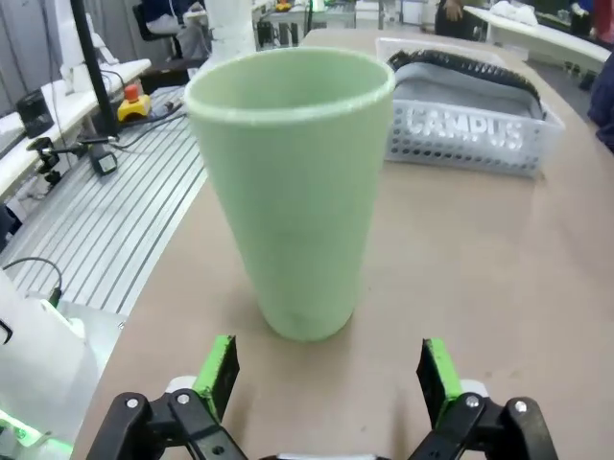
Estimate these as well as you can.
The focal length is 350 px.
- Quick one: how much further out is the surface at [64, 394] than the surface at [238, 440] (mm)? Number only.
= 101
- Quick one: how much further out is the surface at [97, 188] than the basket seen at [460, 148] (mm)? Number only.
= 278
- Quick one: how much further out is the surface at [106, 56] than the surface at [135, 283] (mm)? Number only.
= 467
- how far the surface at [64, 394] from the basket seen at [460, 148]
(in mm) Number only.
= 504
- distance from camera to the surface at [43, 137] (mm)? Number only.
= 588
